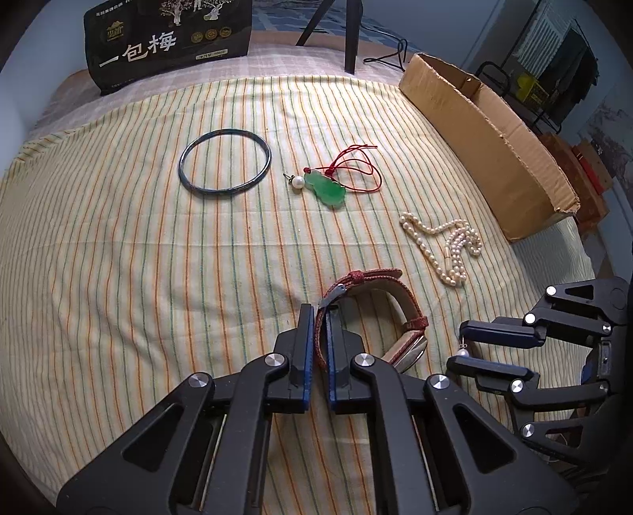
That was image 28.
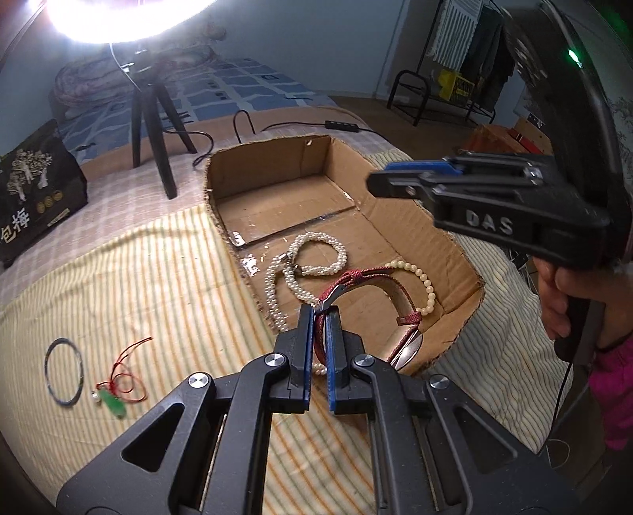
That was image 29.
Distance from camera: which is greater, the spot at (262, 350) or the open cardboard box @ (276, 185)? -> The open cardboard box @ (276, 185).
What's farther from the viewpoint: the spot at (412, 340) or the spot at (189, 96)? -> The spot at (189, 96).
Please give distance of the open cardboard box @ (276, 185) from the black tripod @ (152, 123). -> Approx. 18.7 centimetres.
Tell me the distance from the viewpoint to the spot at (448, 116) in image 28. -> Approx. 20.7 centimetres.
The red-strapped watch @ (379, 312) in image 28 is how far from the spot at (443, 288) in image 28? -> Approx. 5.2 centimetres.
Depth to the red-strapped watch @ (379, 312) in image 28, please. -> Approx. 13.3 centimetres.
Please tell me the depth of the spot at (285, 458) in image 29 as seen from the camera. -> Approx. 13.0 centimetres.
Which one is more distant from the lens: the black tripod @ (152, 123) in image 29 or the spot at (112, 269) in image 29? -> The black tripod @ (152, 123) in image 29.
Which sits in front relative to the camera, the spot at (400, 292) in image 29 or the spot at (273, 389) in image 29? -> The spot at (273, 389) in image 29.
